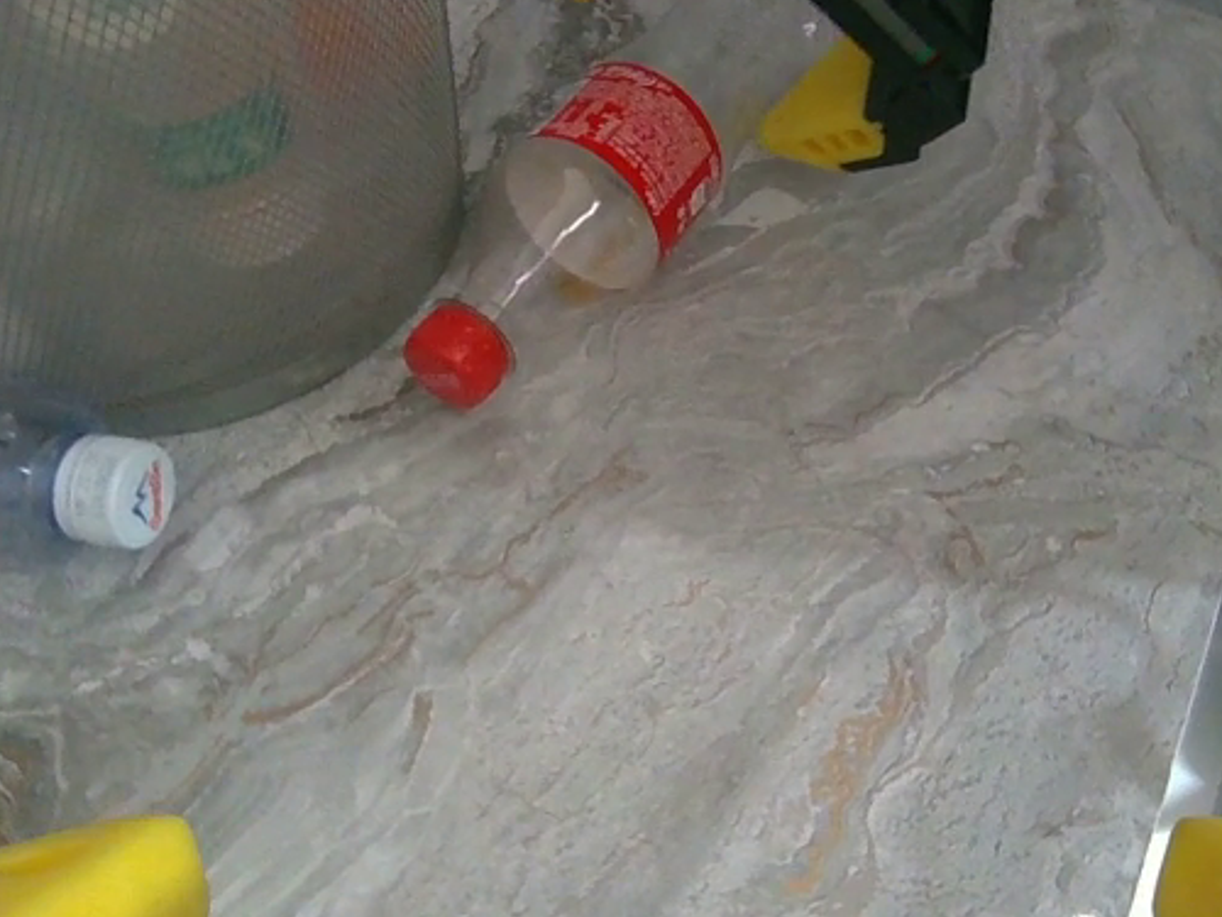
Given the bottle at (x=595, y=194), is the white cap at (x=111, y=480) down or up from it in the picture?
down

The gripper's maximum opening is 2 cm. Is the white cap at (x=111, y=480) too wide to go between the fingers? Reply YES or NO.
YES

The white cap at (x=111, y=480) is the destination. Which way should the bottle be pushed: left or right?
left

